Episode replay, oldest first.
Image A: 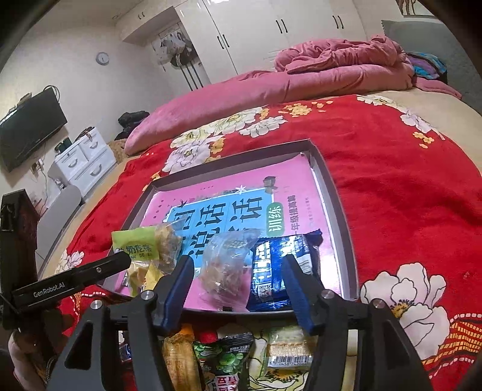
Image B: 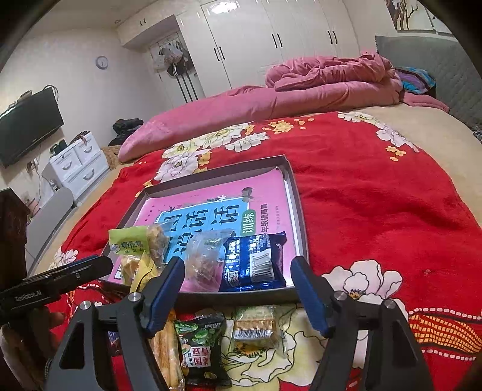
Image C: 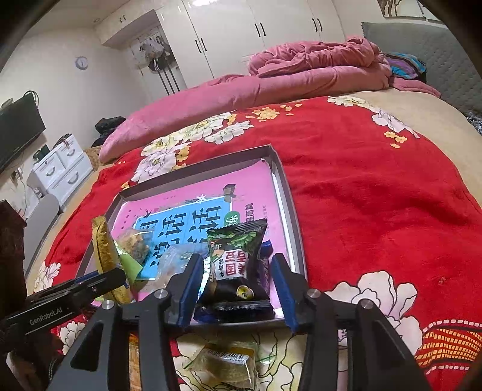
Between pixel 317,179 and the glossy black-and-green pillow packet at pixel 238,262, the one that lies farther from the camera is pixel 317,179.
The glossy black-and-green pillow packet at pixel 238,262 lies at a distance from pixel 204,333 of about 0.08 metres.
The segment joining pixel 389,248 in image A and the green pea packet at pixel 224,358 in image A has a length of 0.17 metres.
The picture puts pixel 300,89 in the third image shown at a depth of 0.51 metres.
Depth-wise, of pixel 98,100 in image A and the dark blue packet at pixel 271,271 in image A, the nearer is the dark blue packet at pixel 271,271 in image A.
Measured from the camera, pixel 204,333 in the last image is 0.13 metres away.
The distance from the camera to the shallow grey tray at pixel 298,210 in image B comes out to 0.21 metres.
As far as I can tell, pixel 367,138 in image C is 0.23 metres from the camera.
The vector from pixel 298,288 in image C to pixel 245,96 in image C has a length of 0.61 metres.
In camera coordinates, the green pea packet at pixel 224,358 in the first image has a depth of 0.11 metres.
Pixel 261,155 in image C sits 0.26 metres from the camera.
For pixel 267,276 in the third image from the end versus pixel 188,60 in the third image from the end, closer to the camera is pixel 267,276 in the third image from the end.
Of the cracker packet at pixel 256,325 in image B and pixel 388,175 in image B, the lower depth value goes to the cracker packet at pixel 256,325 in image B.
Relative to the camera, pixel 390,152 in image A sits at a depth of 0.19 metres.
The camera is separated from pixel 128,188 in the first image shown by 0.44 metres.
